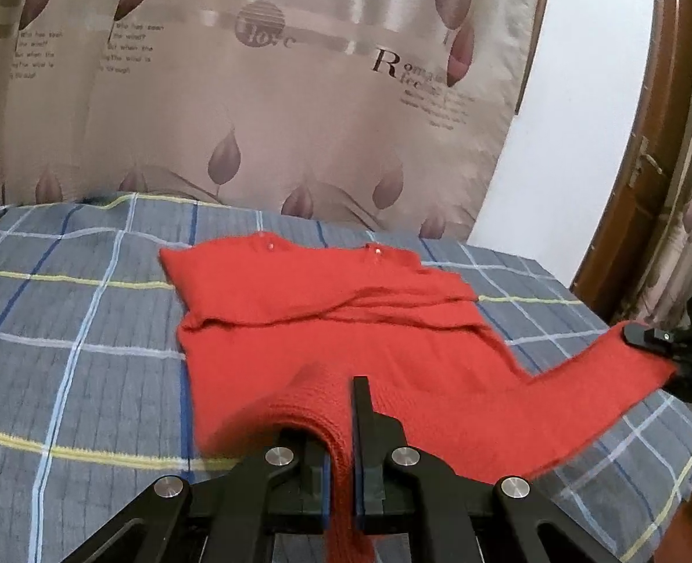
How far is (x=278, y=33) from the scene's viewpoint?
434mm

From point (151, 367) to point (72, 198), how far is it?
1.387ft

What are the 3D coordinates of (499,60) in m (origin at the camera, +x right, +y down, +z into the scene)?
(0.293, -0.419, 0.535)

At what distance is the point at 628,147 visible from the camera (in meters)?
0.753

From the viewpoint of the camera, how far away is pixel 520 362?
1.362 feet

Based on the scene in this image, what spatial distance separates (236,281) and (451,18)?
517 mm

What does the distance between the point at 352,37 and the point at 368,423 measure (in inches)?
21.63

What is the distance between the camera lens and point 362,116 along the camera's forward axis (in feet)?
1.727

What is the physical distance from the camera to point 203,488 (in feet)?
0.218

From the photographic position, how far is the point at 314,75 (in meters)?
0.482

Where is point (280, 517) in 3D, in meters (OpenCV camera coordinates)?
(-0.013, 0.049, 0.062)

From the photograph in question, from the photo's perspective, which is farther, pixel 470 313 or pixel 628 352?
pixel 470 313

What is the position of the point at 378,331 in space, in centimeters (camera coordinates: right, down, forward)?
(3.6, 5.5, 38.5)

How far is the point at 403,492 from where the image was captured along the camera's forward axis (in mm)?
68

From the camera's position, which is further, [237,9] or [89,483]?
[237,9]

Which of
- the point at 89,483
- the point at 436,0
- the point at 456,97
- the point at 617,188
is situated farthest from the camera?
the point at 617,188

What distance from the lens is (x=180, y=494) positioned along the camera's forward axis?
0.060 metres

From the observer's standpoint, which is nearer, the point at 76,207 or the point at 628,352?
the point at 628,352

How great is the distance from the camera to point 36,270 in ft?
0.991

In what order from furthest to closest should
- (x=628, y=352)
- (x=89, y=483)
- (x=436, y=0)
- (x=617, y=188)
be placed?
1. (x=617, y=188)
2. (x=436, y=0)
3. (x=628, y=352)
4. (x=89, y=483)

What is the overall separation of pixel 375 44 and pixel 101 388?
0.559m

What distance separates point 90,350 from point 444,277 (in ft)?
1.533

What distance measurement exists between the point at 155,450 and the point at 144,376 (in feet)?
0.235
